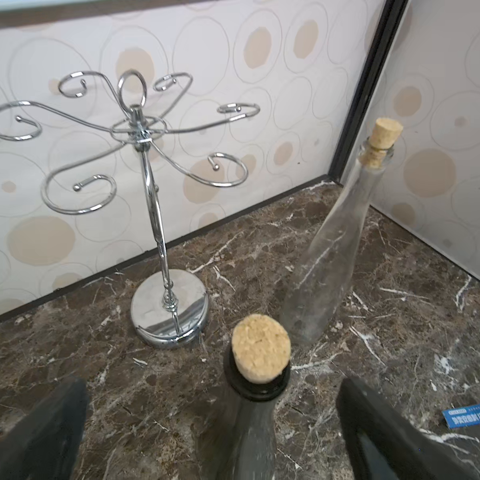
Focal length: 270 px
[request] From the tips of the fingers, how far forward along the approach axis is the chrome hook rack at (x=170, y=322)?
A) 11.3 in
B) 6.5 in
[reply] A
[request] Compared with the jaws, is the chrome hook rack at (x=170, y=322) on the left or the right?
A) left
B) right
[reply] A
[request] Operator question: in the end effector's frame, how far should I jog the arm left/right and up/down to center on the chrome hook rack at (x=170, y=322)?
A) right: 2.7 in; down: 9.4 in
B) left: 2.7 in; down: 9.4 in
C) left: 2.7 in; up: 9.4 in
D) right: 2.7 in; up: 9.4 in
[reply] B
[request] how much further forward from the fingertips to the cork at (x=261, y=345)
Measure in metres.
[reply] 0.011 m
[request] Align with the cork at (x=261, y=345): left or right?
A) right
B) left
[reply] A
